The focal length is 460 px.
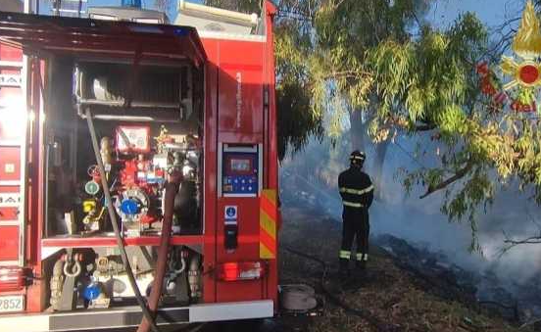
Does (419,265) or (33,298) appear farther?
(419,265)

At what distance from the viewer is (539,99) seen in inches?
209

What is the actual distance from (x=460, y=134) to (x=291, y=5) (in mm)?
3021

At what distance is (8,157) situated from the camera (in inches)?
143

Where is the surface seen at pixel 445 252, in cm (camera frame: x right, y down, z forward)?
(550, 271, 1422)

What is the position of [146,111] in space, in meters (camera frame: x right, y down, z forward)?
(-1.21, -0.53, 4.52)

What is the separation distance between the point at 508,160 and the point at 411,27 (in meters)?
2.01

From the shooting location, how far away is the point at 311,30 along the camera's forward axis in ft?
21.0

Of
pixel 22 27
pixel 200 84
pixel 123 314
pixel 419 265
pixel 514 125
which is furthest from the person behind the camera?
pixel 419 265

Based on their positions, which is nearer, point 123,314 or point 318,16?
point 123,314

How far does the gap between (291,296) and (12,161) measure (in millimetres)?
2601

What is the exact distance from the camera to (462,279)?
10133 mm

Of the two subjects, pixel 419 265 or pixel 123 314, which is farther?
pixel 419 265

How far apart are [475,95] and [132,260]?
418 centimetres

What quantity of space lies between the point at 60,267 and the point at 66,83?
67.3 inches

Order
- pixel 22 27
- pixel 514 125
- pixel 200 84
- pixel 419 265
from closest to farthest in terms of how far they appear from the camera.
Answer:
pixel 22 27
pixel 200 84
pixel 514 125
pixel 419 265

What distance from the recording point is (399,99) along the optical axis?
17.8ft

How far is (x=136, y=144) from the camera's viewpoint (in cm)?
434

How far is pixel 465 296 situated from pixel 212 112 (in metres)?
5.59

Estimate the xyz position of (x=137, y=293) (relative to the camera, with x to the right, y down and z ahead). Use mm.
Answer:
(-1015, 975, 3525)

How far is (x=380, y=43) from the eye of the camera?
17.5 feet

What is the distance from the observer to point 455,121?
16.6ft

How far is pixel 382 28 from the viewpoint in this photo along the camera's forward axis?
577 centimetres
